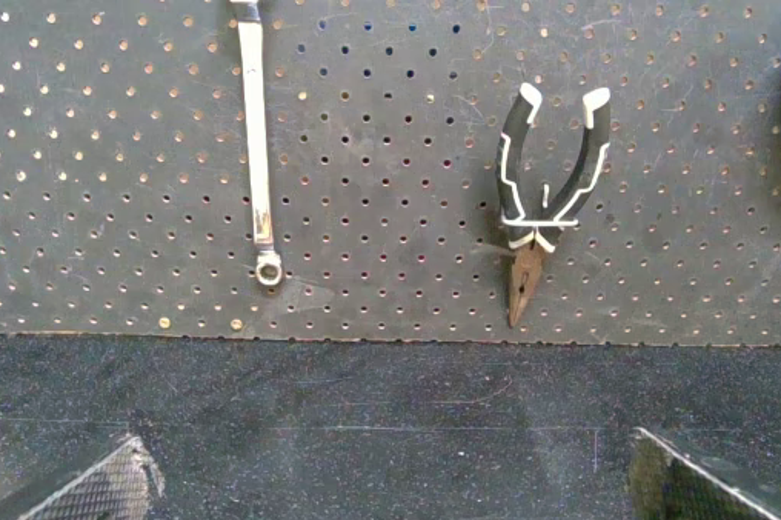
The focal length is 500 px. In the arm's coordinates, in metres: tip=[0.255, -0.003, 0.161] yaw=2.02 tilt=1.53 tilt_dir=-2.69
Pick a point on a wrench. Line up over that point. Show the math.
Wrench: pixel (254, 59)
Going straight down, the gripper lands: below the picture
Offset right in the picture ≈ -0.088 m
Offset up in the picture ≈ 0.242 m
Picture right, in the arm's axes = (cos(yaw), sin(yaw)) = (cos(2.02), sin(2.02)) = (-0.434, 0.901)
Picture up, in the arm's axes = (-sin(yaw), cos(yaw)) = (-0.901, -0.434)
Move = offset right · picture right + offset up · picture up = -0.088 · (-0.434, 0.901) + 0.242 · (-0.901, -0.434) = (-0.180, -0.184) m
Goal = tip + move = (0.255, -0.003) + (-0.180, -0.184) = (0.075, -0.187) m
Length of the move = √((-0.180)² + (-0.184)²) = 0.257 m
Lined up already (within 0.02 m)? 0.257 ≥ 0.02, so no
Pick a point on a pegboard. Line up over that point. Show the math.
Pegboard: pixel (73, 176)
Going straight down, the gripper lands: below the picture
Offset right in the picture ≈ -0.212 m
Offset up in the picture ≈ 0.234 m
Picture right, in the arm's axes = (cos(yaw), sin(yaw)) = (cos(2.02), sin(2.02)) = (-0.434, 0.901)
Picture up, in the arm's axes = (-sin(yaw), cos(yaw)) = (-0.901, -0.434)
Move = offset right · picture right + offset up · picture up = -0.212 · (-0.434, 0.901) + 0.234 · (-0.901, -0.434) = (-0.119, -0.293) m
Goal = tip + move = (0.255, -0.003) + (-0.119, -0.293) = (0.136, -0.296) m
Length of the move = √((-0.119)² + (-0.293)²) = 0.316 m
Lined up already (within 0.02 m)? 0.316 ≥ 0.02, so no
